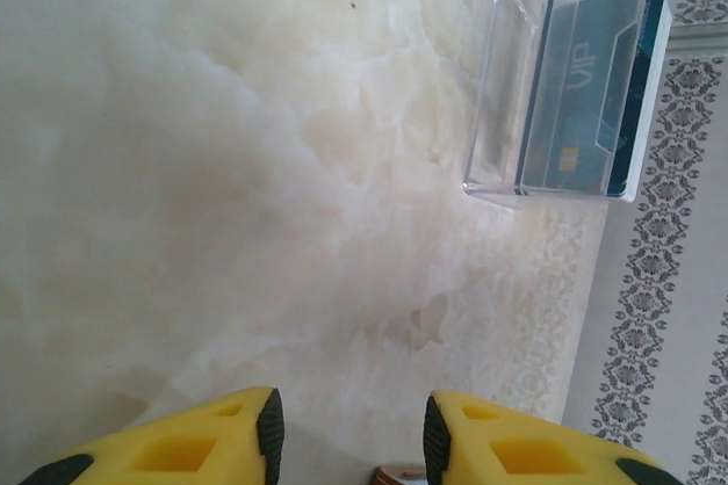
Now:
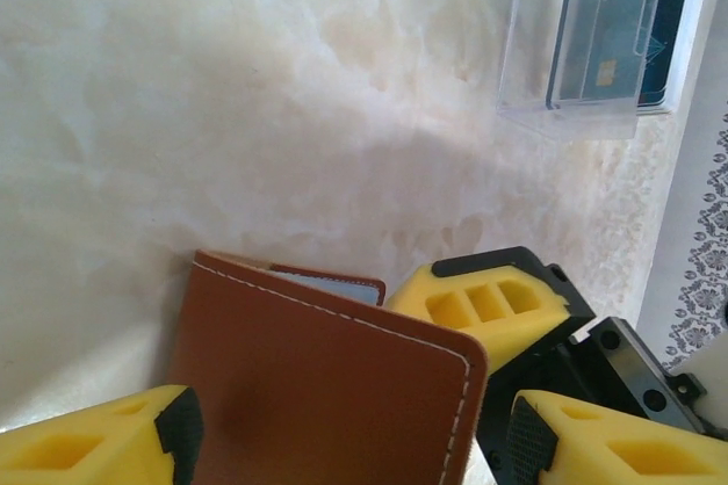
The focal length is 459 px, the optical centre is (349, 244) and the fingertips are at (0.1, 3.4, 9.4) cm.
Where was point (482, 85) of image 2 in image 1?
[452, 165]
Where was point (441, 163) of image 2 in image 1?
[412, 246]
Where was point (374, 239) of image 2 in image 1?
[346, 338]
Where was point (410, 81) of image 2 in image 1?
[386, 171]
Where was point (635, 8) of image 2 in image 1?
[596, 101]
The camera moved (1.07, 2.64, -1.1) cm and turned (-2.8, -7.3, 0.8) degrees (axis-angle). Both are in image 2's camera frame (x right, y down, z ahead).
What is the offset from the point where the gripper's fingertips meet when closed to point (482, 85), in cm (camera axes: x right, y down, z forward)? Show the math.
Match in image 1: (452, 165)
Lens distortion: small
With the camera's turn undone = (452, 165) rotated by (2.8, 7.3, -0.8) degrees = (516, 136)
Disparity in y = 136 - 85 = 51 px
Pixels from centre = 136 - 244 = -108 px
Depth = (focal length * move down - pixels from centre * move ahead) / disparity = (459 * 2.64 - (-108) * (-1.1)) / 51 = (1211.76 - 118.8) / 51 = 1092.96 / 51 = 21.4 cm
Right of the camera = (x - centre x) * depth / focal length = (482 - 349) * 21.4 / 459 = 6.2 cm
Down from the camera = (y - centre y) * depth / focal length = (85 - 244) * 21.4 / 459 = -7.4 cm
Offset = (right, down, depth) - fingertips = (6.2, -7.4, 21.4) - (0.1, 3.4, 9.4) = (6.1, -10.8, 12.0) cm
Between the fingers? no
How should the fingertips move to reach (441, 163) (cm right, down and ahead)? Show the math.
Match in image 1: (412, 246)
Lens distortion: small
With the camera's turn undone = (412, 246) rotated by (2.8, 7.3, -0.8) degrees = (473, 222)
Disparity in y = 222 - 163 = 59 px
Pixels from centre = 222 - 244 = -22 px
Depth = (focal length * move down - pixels from centre * move ahead) / disparity = (459 * 2.64 - (-22) * (-1.1)) / 59 = (1211.76 - 24.2) / 59 = 1187.56 / 59 = 20.1 cm
Right of the camera = (x - centre x) * depth / focal length = (441 - 349) * 20.1 / 459 = 4.0 cm
Down from the camera = (y - centre y) * depth / focal length = (163 - 244) * 20.1 / 459 = -3.5 cm
Offset = (right, down, depth) - fingertips = (4.0, -3.5, 20.1) - (0.1, 3.4, 9.4) = (3.9, -6.9, 10.7) cm
Between the fingers? no
